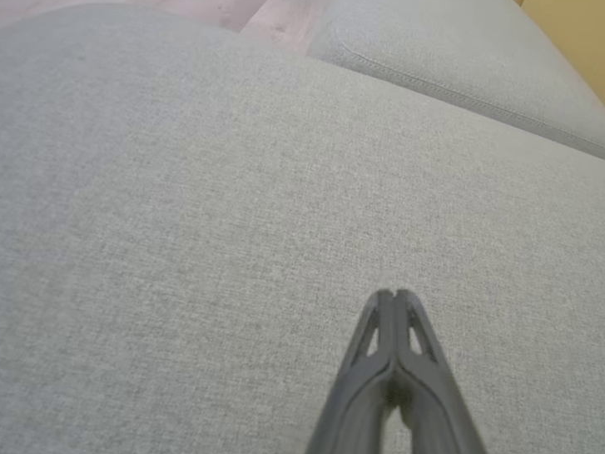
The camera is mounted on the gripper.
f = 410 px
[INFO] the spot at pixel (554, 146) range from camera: 41 cm.
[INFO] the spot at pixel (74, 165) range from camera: 24 cm.
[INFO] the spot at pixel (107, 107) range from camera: 29 cm.
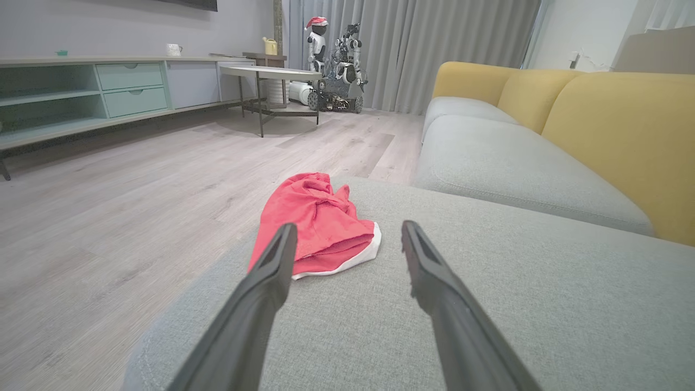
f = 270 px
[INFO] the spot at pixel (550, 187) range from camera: 65 cm.
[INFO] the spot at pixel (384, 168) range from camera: 168 cm.
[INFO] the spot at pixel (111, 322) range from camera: 61 cm.
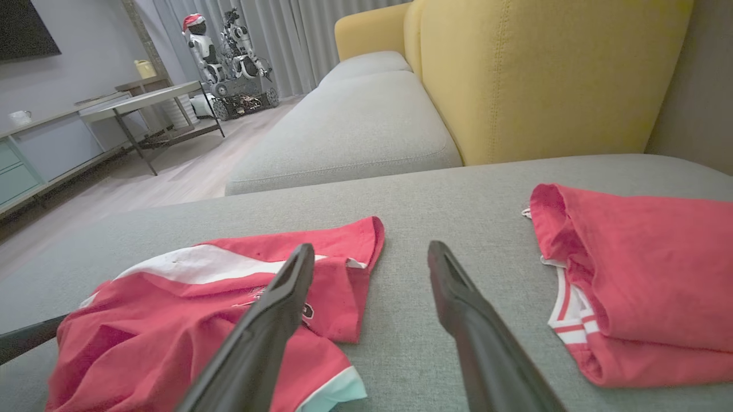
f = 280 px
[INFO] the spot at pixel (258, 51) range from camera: 332 cm.
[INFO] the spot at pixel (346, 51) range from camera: 260 cm.
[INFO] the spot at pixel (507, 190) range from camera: 34 cm.
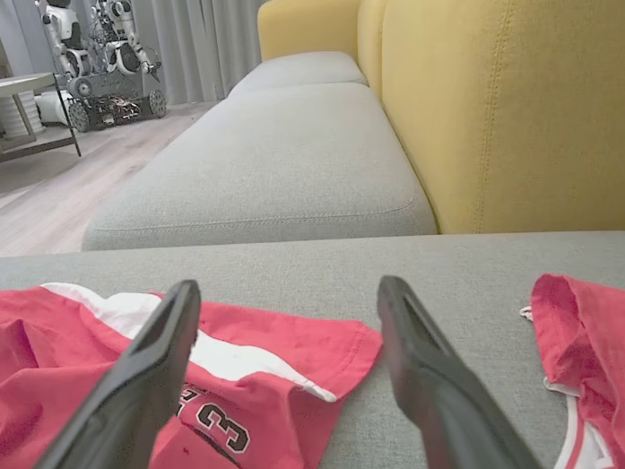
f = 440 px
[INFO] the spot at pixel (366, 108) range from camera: 118 cm.
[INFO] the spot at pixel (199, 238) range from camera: 65 cm.
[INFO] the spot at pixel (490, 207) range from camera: 57 cm.
